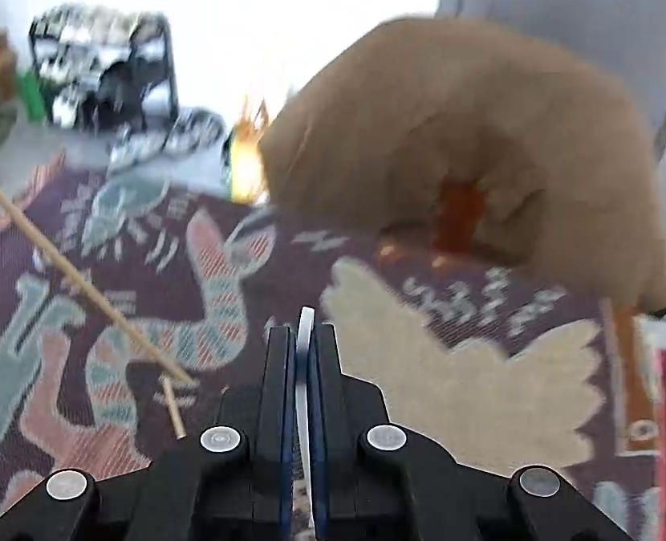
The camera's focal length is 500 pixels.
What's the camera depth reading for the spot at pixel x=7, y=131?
188.8 cm.

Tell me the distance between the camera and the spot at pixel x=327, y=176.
62.8 cm.

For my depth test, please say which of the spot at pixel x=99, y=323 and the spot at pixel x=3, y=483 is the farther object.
The spot at pixel x=99, y=323.

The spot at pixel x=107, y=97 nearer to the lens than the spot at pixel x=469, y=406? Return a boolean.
False

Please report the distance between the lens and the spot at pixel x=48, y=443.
31.4 cm.

